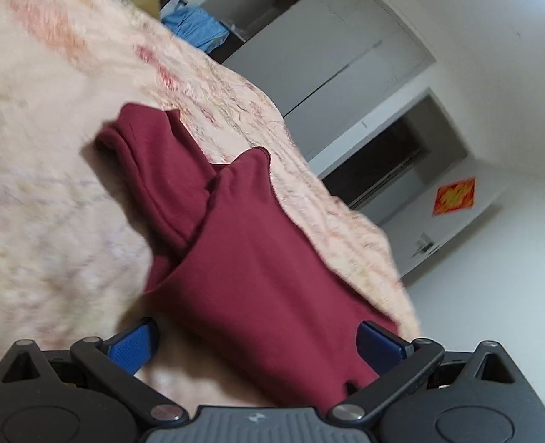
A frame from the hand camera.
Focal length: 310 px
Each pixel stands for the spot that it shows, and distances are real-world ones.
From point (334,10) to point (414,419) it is 132.1 inches.
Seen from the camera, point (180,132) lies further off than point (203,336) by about 4.7 inches.
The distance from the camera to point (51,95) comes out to 6.2 inches.
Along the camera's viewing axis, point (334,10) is 100.0 inches out.
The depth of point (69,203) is 5.2 inches.
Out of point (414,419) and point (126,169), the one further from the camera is point (126,169).
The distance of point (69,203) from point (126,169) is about 1.7 inches.
